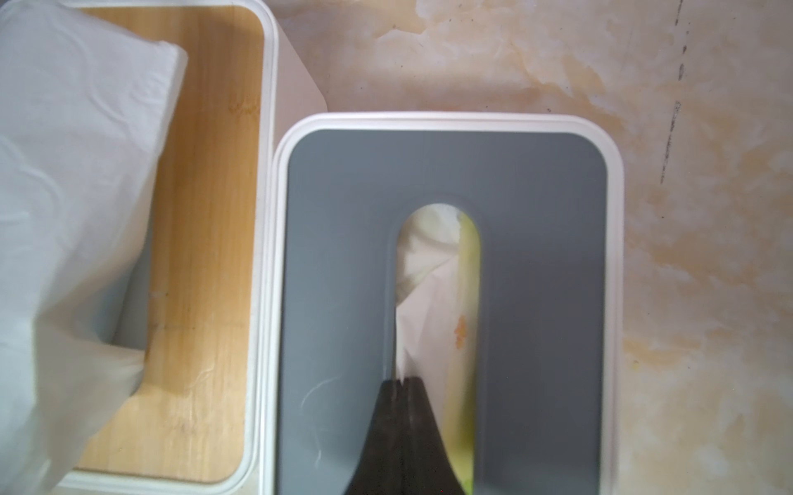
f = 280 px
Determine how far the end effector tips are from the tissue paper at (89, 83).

122 millimeters

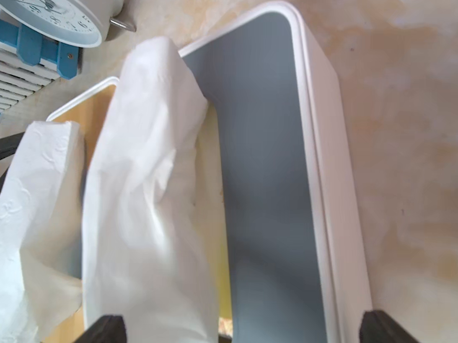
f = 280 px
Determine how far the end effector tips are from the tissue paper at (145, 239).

46 millimeters

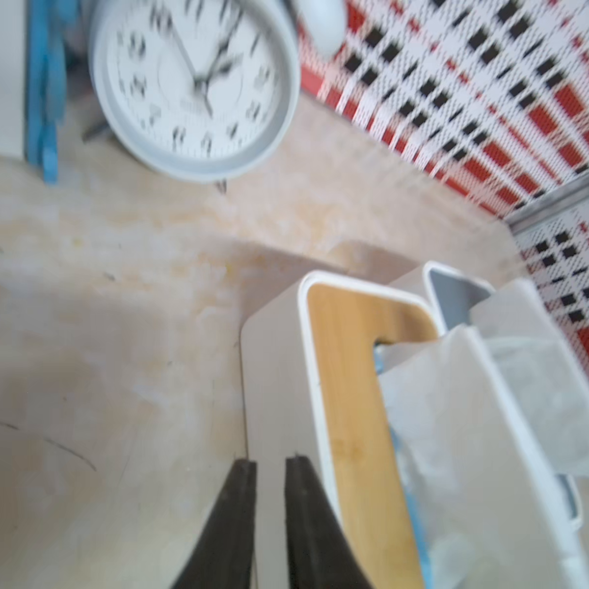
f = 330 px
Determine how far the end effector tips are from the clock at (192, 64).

175 millimeters

